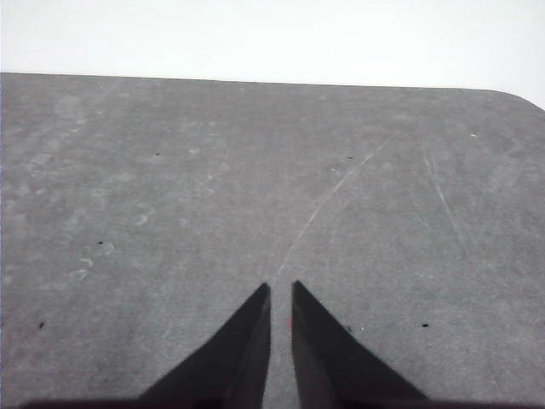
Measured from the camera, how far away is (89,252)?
0.303m

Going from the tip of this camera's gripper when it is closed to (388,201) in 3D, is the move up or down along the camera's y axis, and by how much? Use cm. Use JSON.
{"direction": "up", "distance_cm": 3.1}

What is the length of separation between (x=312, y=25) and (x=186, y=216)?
42.9cm

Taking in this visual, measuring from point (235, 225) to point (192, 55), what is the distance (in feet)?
1.382

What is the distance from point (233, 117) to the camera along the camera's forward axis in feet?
1.818

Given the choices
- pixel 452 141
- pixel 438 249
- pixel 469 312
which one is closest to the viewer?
pixel 469 312

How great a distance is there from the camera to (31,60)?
653 millimetres

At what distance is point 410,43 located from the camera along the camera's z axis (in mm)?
636

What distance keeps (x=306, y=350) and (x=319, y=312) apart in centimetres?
1.1

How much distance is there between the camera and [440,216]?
37.1 centimetres

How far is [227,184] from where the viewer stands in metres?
0.401

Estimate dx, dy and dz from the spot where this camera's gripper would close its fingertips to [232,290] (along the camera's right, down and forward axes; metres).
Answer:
(-0.035, 0.034, 0.156)

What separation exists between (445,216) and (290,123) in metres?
0.260

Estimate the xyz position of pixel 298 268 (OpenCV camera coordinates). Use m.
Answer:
(0.015, 0.051, 0.301)

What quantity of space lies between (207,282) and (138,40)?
0.512 metres

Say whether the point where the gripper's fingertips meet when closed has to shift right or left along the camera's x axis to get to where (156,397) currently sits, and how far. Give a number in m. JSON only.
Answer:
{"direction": "left", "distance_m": 0.022}

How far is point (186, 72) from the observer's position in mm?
667

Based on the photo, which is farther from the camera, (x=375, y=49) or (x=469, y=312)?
(x=375, y=49)

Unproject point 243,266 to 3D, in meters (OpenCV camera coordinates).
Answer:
(-0.028, 0.049, 0.301)

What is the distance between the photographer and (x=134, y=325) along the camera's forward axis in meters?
0.249

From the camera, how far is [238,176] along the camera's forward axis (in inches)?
16.31

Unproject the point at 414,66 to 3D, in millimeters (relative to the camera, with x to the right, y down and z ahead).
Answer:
(230, -233, 658)

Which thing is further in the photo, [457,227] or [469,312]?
[457,227]

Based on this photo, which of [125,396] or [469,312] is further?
[469,312]

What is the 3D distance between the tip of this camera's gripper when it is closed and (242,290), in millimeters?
162

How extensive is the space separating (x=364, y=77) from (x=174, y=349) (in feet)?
1.877

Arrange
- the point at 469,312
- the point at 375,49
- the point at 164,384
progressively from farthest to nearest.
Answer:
the point at 375,49 → the point at 469,312 → the point at 164,384
